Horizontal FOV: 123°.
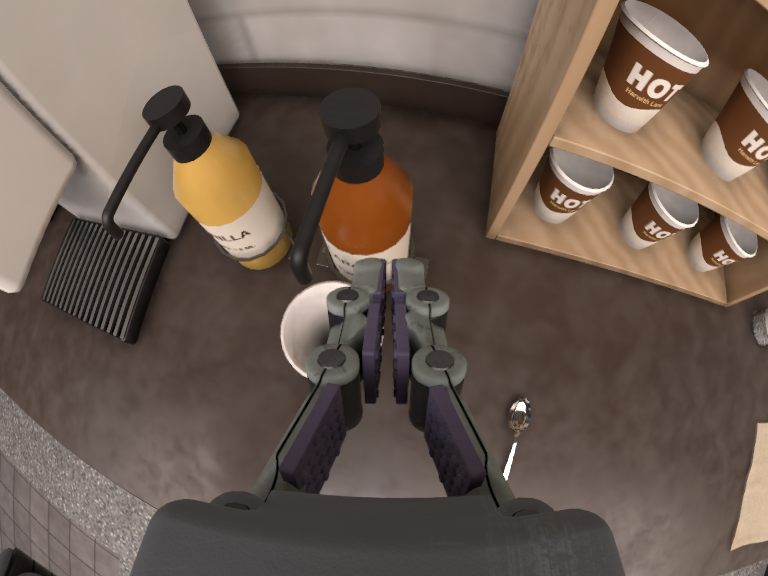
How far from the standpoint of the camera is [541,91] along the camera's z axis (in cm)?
26.6

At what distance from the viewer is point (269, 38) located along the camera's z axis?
1.499ft

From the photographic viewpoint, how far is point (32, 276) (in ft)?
1.570

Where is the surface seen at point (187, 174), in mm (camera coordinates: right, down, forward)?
(-178, -103, 280)

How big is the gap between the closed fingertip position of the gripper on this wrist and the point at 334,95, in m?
0.154

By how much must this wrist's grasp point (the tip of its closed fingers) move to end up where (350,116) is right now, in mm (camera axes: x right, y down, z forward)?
(-22, -112, 64)

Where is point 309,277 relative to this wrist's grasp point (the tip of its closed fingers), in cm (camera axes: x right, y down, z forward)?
(-4.4, -1.2, 5.9)

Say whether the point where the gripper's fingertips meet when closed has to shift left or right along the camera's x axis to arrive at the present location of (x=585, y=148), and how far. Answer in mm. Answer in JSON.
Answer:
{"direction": "right", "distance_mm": 175}

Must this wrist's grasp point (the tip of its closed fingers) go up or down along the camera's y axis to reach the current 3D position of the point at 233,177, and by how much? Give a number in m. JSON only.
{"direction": "up", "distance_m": 0.109}

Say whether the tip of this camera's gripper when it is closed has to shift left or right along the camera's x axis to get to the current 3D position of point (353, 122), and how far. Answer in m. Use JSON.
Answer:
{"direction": "left", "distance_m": 0.020}

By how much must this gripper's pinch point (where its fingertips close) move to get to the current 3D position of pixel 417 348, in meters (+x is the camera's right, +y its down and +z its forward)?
(0.008, 0.012, -0.034)

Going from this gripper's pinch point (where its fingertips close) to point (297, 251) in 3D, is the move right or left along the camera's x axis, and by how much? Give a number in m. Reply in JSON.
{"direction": "left", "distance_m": 0.047}

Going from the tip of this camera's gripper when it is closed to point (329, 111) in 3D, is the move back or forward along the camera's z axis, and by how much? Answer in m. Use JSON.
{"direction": "forward", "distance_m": 0.066}

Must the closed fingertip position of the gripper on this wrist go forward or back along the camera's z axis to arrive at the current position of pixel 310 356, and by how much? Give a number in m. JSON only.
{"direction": "back", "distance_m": 0.045}

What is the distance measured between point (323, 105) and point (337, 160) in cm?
4.4

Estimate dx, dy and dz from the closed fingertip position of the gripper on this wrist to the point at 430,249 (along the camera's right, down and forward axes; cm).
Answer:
(6.0, -5.6, 32.7)

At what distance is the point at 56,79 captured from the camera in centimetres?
19.6

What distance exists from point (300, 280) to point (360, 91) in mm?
130

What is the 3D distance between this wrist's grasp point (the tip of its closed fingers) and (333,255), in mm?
234
